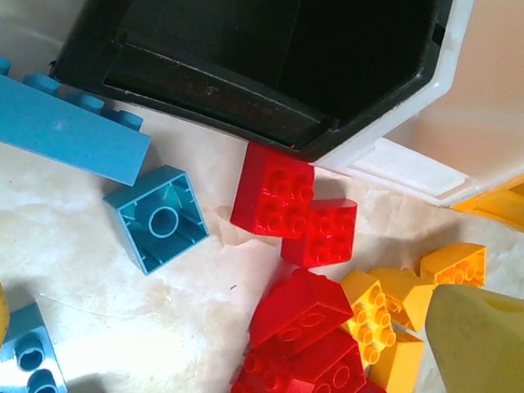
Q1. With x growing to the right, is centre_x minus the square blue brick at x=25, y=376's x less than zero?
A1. no

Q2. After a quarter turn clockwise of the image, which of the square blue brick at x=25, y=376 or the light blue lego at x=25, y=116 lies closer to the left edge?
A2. the square blue brick

